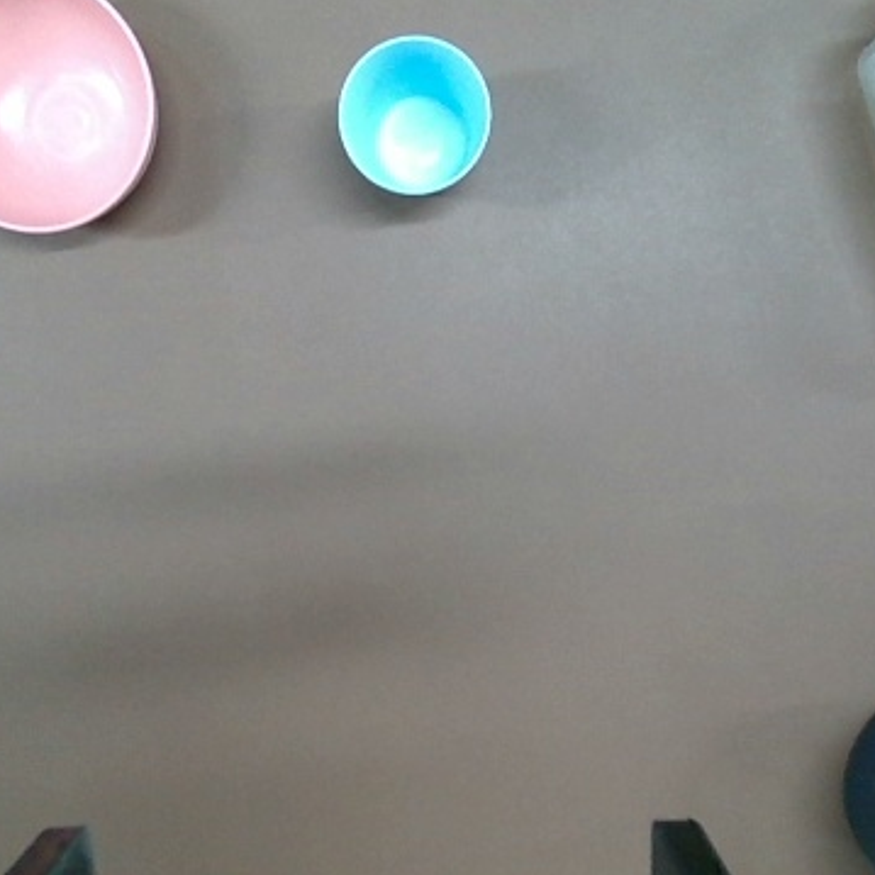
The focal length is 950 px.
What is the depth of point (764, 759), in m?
0.618
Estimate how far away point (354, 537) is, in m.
0.596
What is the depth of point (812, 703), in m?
0.610
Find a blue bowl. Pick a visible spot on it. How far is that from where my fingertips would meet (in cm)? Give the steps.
Where the fingertips would meet: pixel (377, 834), depth: about 16.4 cm
Blue bowl: pixel (415, 110), depth: about 54.3 cm
Ahead = object depth - fingertip depth = 54.3 - 16.4 = 37.9 cm
Right of the fingertips: about -0.3 cm
Down from the fingertips: about -27.9 cm
Total distance = sqrt(ahead^2 + right^2 + down^2) = sqrt(37.9^2 + (-0.3)^2 + (-27.9)^2) = 47.1 cm
